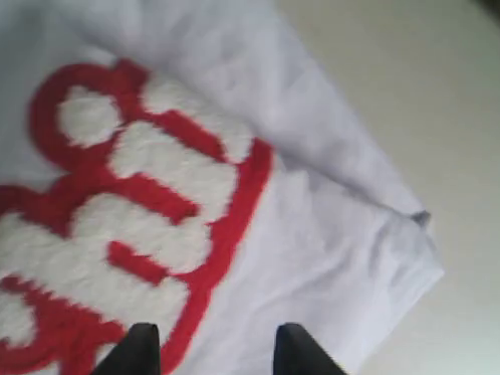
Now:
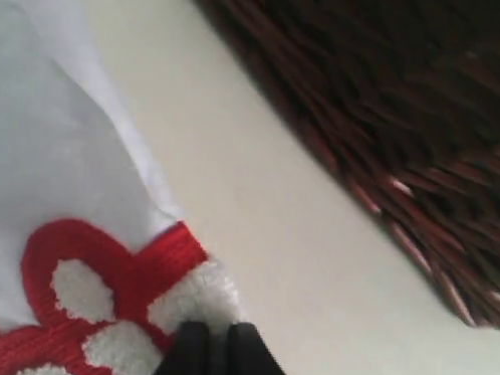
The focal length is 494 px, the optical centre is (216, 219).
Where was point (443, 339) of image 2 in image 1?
out of view
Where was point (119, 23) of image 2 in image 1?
out of view
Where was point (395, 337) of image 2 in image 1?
out of view
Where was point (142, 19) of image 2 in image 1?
out of view
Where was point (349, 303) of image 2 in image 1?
out of view
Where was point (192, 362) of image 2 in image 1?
on the gripper
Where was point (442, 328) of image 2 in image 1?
out of view
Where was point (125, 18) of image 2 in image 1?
out of view
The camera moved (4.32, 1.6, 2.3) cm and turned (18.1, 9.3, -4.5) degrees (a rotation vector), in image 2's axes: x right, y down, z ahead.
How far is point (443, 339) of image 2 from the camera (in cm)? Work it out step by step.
Match in image 1: out of view, so can't triangulate
Depth by eye: about 26.1 cm
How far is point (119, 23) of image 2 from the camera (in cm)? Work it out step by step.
Match in image 1: out of view, so can't triangulate
Depth by eye: about 21.1 cm
